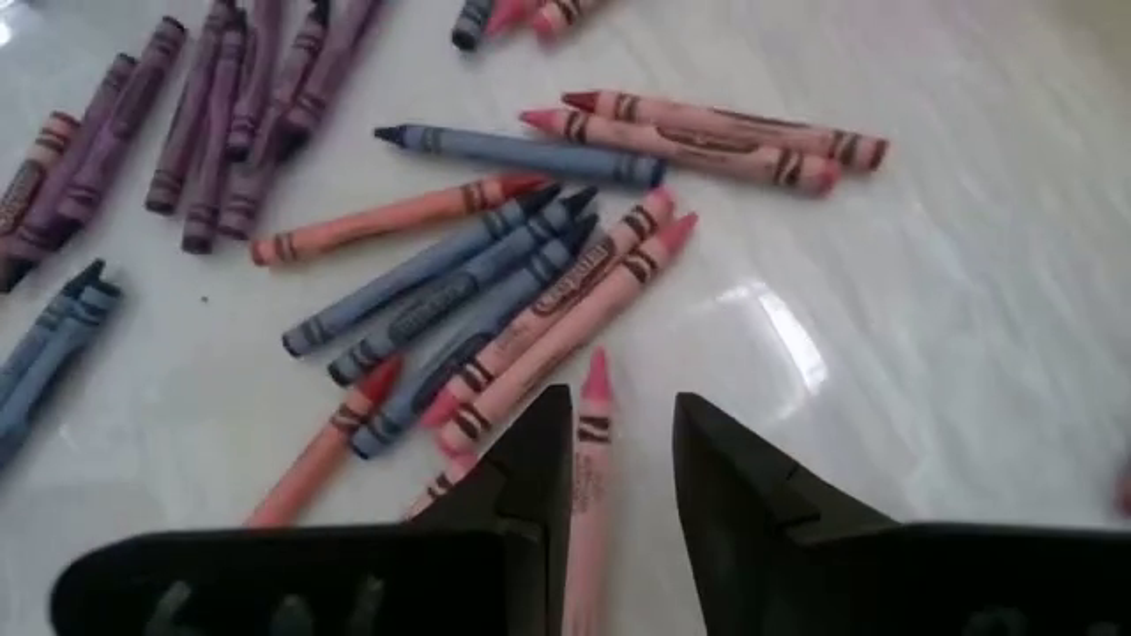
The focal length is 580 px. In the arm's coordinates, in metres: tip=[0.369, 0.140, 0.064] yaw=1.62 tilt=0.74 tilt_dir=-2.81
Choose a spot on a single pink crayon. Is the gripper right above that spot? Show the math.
Single pink crayon: at (587, 469)
Where the gripper would land: (652, 445)
Gap right in the picture ~ -0.015 m
Gap up in the picture ~ -0.006 m
Picture right, in the arm's axes = (cos(yaw), sin(yaw)) = (cos(1.62), sin(1.62)) = (-0.049, 0.999)
Picture up, in the arm's axes = (-sin(yaw), cos(yaw)) = (-0.999, -0.049)
Move = gap right * picture right + gap up * picture up = -0.015 * (-0.049, 0.999) + (-0.006) * (-0.999, -0.049) = (0.007, -0.015) m
Goal = tip + move = (0.369, 0.140) + (0.007, -0.015) = (0.376, 0.125) m
Distance to move = sqrt(0.007**2 + (-0.015)**2) = 0.017 m
Lined up (within 0.02 m)? 0.017 < 0.02, so yes
